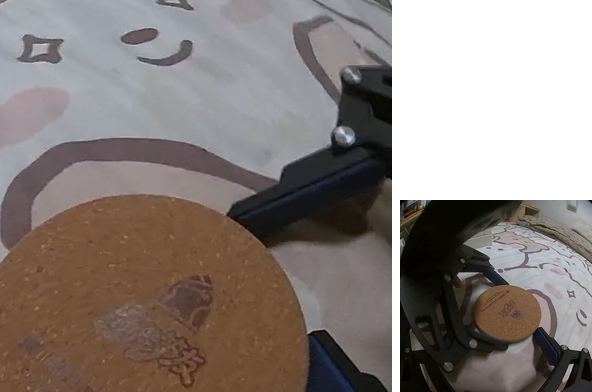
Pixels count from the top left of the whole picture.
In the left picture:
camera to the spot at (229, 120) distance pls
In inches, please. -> Roughly 6.3 inches.
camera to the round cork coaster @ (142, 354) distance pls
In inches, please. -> Roughly 3.5 inches.
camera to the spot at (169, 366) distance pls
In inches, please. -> Roughly 3.5 inches.
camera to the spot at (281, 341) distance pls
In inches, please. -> Roughly 3.8 inches.
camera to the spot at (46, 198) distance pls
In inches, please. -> Roughly 4.8 inches.
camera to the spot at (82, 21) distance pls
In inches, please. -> Roughly 7.6 inches.
